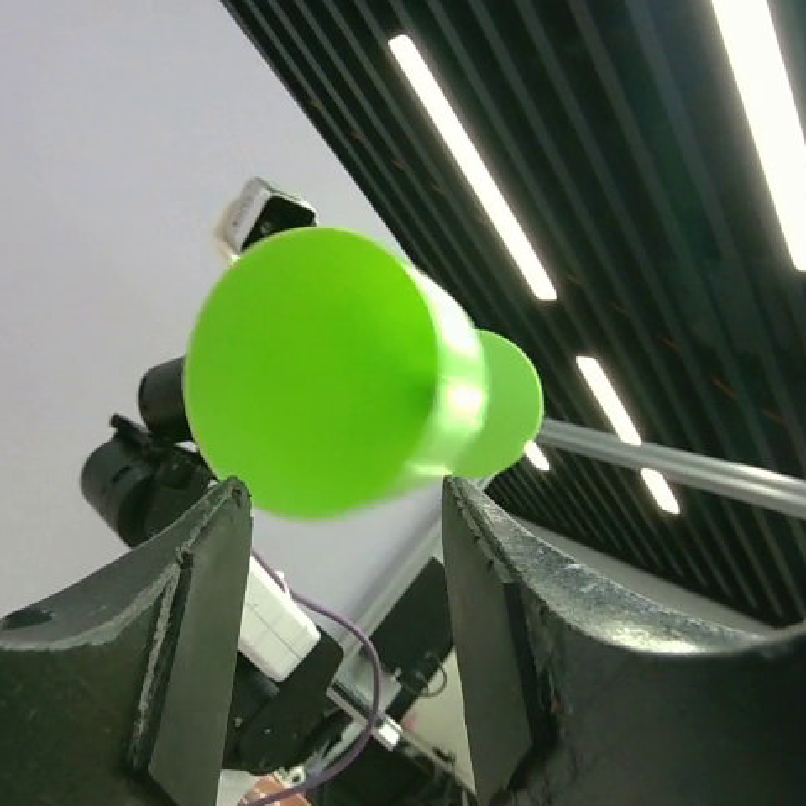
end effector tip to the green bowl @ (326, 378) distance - 4.8 cm
